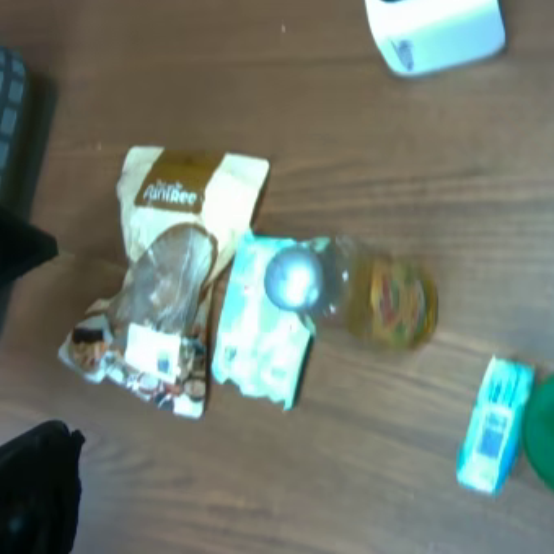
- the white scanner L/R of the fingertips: right
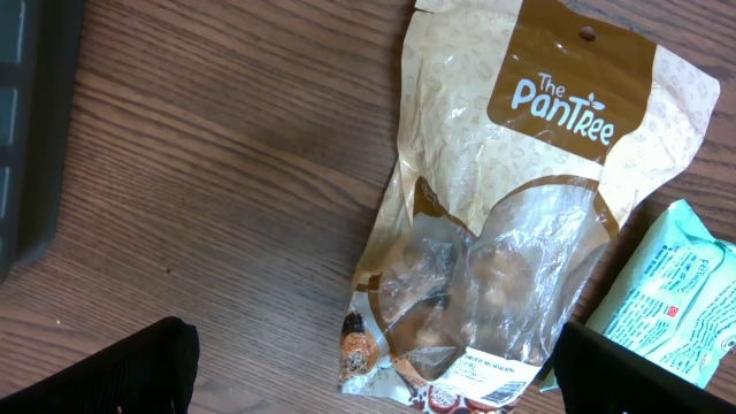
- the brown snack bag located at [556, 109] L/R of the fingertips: right
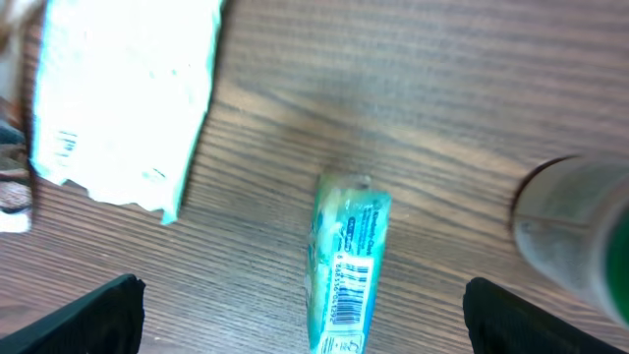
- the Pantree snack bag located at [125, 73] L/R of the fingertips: left
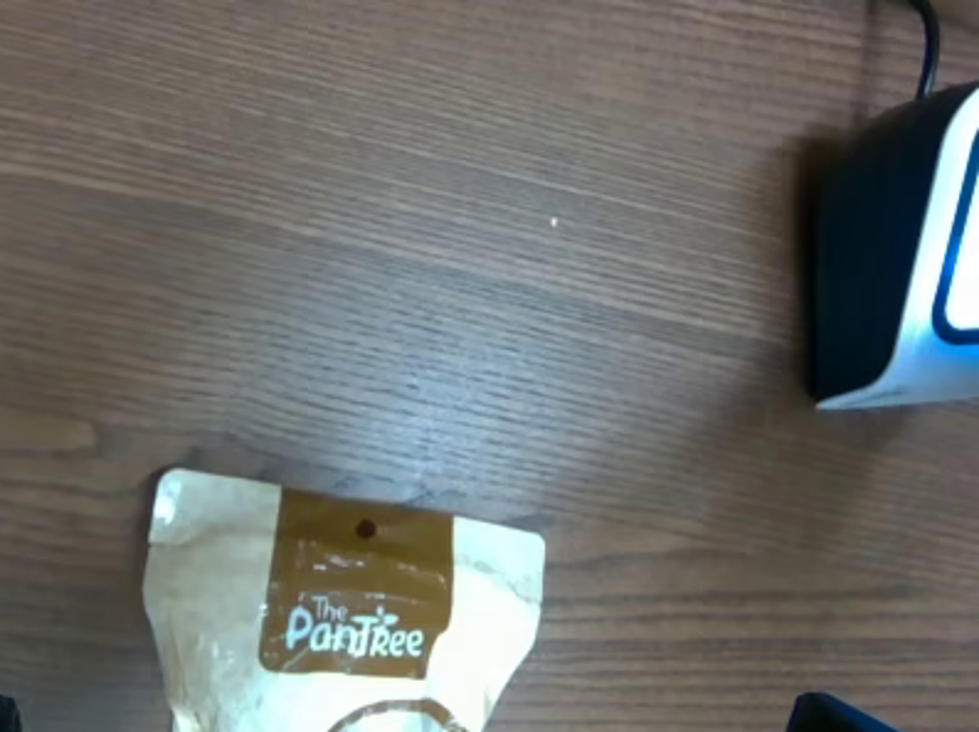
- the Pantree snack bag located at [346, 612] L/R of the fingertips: left
